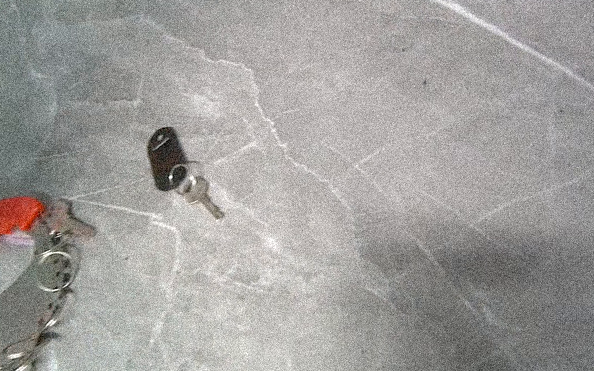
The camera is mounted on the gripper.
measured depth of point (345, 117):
193 mm
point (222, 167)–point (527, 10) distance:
176 mm
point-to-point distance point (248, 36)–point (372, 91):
105 mm
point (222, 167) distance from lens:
219 mm
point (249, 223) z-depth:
197 mm
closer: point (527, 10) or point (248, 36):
point (527, 10)
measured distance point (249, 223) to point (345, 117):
74 mm
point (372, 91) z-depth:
191 mm
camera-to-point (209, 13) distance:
276 mm
